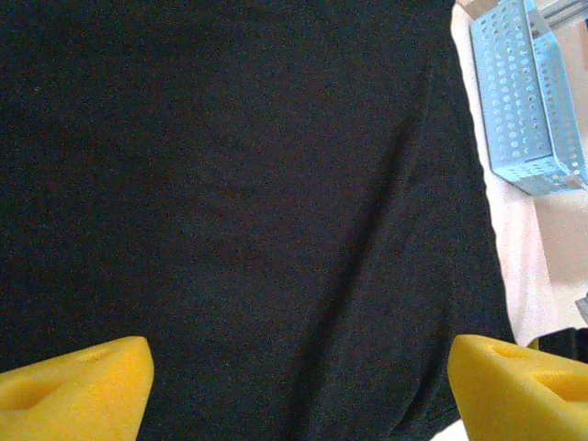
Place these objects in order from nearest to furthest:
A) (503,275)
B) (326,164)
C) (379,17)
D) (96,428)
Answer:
1. (96,428)
2. (326,164)
3. (379,17)
4. (503,275)

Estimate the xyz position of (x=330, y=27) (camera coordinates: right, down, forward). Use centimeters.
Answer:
(3.2, -17.1, 31.7)

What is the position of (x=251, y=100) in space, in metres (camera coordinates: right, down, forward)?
(-0.029, -0.080, 0.241)

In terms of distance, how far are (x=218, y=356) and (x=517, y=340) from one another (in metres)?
0.46

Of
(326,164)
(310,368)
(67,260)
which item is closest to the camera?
(67,260)

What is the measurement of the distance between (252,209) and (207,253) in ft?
0.14

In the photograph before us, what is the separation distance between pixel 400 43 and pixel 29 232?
1.318 feet

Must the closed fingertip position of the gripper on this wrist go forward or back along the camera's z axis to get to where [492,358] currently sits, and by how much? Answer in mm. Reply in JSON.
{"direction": "back", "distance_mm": 18}

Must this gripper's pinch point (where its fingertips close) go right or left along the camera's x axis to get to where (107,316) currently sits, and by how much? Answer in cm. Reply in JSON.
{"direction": "left", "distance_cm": 8.4}

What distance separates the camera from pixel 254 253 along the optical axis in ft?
0.72

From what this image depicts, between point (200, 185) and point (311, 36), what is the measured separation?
0.575 feet

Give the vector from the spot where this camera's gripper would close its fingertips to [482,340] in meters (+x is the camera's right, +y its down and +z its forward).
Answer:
(0.043, -0.006, -0.009)

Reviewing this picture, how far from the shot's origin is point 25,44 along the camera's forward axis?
0.16 meters

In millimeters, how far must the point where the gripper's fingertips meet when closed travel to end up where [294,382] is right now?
141

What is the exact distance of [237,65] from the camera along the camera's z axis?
238 mm

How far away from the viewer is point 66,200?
6.15 inches

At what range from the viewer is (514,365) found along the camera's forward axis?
0.236 ft

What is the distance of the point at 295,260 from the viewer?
0.24 meters

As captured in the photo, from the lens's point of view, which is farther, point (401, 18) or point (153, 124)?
point (401, 18)

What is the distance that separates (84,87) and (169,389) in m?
0.15

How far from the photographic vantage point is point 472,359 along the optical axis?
8.2cm

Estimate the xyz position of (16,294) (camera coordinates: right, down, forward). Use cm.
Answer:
(-10.9, 2.9, 14.0)

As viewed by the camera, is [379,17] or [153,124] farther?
[379,17]

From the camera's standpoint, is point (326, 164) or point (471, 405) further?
point (326, 164)

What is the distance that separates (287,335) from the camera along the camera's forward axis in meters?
0.22

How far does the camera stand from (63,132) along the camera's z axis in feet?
0.53

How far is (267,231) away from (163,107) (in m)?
0.09
